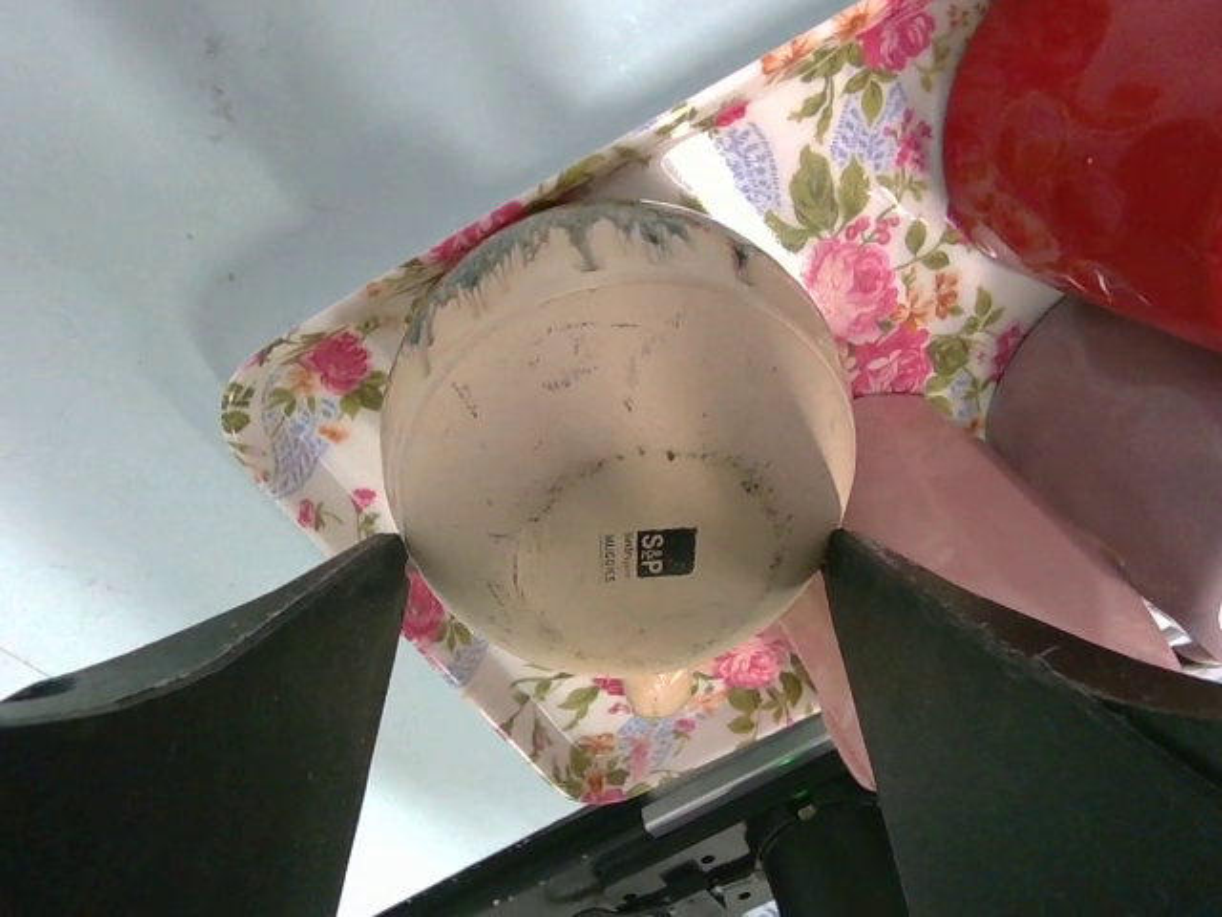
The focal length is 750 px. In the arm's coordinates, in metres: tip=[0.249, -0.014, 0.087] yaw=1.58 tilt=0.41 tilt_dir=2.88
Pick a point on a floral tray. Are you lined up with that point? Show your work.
Floral tray: pixel (808, 151)
Going straight down, the gripper lands at: (613, 547)
Offset right in the image ≈ 0.058 m
Offset up in the image ≈ 0.065 m
Image right, in the arm's axes = (cos(yaw), sin(yaw)) = (cos(1.58), sin(1.58)) = (-0.009, 1.000)
Image up, in the arm's axes = (-sin(yaw), cos(yaw)) = (-1.000, -0.009)
Move = offset right * image right + offset up * image up = 0.058 * (-0.009, 1.000) + 0.065 * (-1.000, -0.009) = (-0.066, 0.057) m
Goal = tip + move = (0.249, -0.014) + (-0.066, 0.057) = (0.183, 0.043) m
Length of the move = sqrt((-0.066)^2 + 0.057^2) = 0.087 m
Lined up (within 0.02 m)? 0.087 >= 0.02, so no
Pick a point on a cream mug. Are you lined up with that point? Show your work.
Cream mug: pixel (617, 419)
Going straight down, the gripper lands at: (613, 547)
Offset right in the image ≈ -0.001 m
Offset up in the image ≈ 0.036 m
Image right, in the arm's axes = (cos(yaw), sin(yaw)) = (cos(1.58), sin(1.58)) = (-0.009, 1.000)
Image up, in the arm's axes = (-sin(yaw), cos(yaw)) = (-1.000, -0.009)
Move = offset right * image right + offset up * image up = -0.001 * (-0.009, 1.000) + 0.036 * (-1.000, -0.009) = (-0.036, -0.001) m
Goal = tip + move = (0.249, -0.014) + (-0.036, -0.001) = (0.213, -0.015) m
Length of the move = sqrt((-0.036)^2 + (-0.001)^2) = 0.036 m
Lined up (within 0.02 m)? 0.036 >= 0.02, so no
